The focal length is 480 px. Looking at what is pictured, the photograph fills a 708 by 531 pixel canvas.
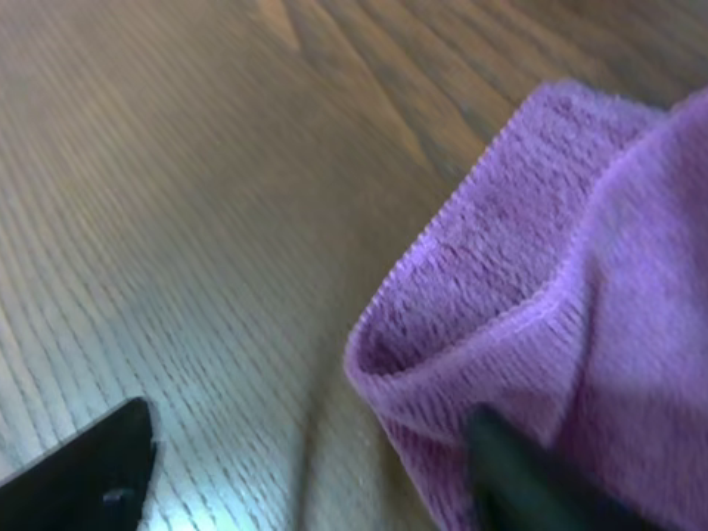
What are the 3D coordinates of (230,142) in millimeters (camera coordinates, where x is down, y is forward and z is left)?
(-49, 188, 50)

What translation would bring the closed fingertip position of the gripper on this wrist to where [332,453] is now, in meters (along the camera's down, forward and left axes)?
(0.024, 0.054, -0.003)

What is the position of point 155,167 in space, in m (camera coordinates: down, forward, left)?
(-0.040, 0.190, 0.082)

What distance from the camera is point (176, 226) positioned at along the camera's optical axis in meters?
0.180

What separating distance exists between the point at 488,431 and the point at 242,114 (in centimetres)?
15.4

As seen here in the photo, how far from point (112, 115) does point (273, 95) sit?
0.074 meters

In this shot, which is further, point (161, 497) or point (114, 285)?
point (114, 285)

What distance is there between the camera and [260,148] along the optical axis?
0.185m

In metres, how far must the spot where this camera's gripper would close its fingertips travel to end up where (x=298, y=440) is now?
0.061

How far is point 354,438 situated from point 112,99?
176mm

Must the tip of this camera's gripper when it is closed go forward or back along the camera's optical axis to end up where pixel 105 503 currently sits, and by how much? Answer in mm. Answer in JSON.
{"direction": "back", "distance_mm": 20}

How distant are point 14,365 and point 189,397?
0.253 feet

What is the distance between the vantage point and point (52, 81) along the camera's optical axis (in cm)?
21.3

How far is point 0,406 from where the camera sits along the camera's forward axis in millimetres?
169

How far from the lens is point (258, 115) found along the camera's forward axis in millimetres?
190

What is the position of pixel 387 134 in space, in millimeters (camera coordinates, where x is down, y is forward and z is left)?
(-48, 179, -12)

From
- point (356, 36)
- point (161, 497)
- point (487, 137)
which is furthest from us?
point (356, 36)

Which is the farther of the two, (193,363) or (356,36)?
(356,36)

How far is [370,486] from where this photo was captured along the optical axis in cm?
14.5

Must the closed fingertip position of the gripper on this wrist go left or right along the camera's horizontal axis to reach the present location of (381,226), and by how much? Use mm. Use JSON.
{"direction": "right", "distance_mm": 19}

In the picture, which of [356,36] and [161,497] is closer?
[161,497]

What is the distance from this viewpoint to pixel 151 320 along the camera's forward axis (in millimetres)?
170

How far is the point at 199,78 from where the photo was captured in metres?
0.200

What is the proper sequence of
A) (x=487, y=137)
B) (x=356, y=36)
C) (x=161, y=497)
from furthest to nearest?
(x=356, y=36), (x=487, y=137), (x=161, y=497)

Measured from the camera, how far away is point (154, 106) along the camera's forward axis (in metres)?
0.199

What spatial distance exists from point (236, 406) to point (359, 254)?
6.6cm

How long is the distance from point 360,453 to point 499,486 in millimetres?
73
